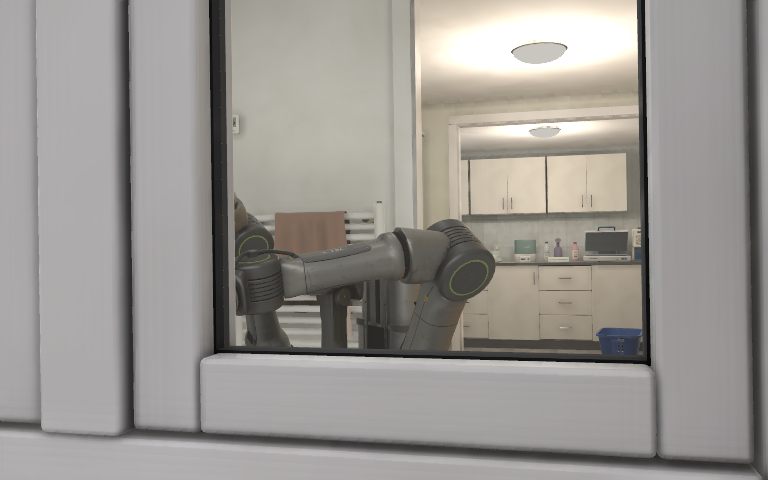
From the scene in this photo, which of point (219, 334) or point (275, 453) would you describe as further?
point (219, 334)

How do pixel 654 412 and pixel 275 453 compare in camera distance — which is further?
pixel 275 453

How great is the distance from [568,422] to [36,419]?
32.5 cm

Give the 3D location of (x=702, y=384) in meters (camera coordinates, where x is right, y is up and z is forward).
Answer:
(0.158, -0.072, 0.340)

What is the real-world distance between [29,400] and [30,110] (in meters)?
0.18

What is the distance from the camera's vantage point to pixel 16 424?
44.2 cm

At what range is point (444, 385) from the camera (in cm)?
37.0

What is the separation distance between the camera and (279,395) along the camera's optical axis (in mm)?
393

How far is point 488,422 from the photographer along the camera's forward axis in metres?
0.36

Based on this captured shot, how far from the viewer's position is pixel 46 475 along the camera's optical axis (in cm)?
41.9

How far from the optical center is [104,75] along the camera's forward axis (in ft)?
1.34

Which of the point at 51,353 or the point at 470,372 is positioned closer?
the point at 470,372

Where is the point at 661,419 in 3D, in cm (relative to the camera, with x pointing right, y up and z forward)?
(14.0, -9.0, 34.5)

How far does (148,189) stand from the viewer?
413mm

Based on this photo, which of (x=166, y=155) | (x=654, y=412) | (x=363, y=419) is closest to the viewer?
(x=654, y=412)

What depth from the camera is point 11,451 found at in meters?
0.42

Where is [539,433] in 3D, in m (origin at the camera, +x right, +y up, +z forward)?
(0.081, -0.101, 0.358)

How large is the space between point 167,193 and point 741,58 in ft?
1.05

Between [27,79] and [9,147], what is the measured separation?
0.04m

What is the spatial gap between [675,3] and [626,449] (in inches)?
8.90

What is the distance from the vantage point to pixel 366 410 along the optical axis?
38.1cm

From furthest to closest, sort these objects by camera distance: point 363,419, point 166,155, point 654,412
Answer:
point 166,155
point 363,419
point 654,412

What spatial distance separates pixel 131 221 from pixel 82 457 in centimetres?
14.5
